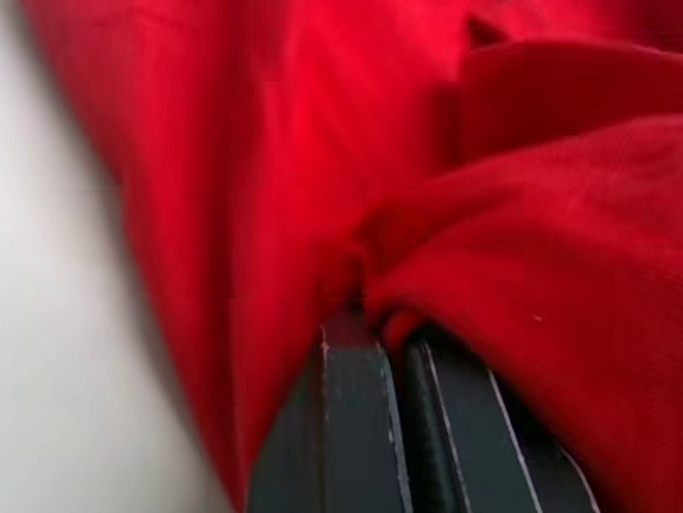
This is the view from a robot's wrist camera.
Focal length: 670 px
Hey, which is nearer the camera, pixel (295,337) or pixel (191,12)?

It's pixel (295,337).

Which would the camera see as farther away: pixel (114,139) or pixel (435,95)?

Pixel (435,95) is further away.

For this image, determine the depth of pixel (322,356).

Maybe 7.3 cm.

Who's closer to the camera, pixel (460,136) or pixel (462,49)?

Pixel (460,136), I think.

Any idea how far pixel (114,139) is from pixel (460,136)?

roughly 8.2 cm

If you stretched a string from pixel (191,12) straight to pixel (295,337), how long would it be?

Straight line: 6.9 cm.

What is the true 3D distance from pixel (462,49) to pixel (322,356)?

Estimated: 12.6 cm.

